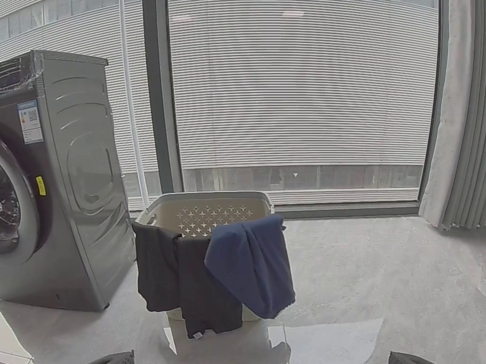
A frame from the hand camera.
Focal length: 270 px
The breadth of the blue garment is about 19.8 cm.
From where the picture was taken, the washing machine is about 57.5 cm away.
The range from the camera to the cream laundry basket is 92.6 cm.
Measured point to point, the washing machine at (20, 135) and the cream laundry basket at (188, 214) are 57.1 cm apart.
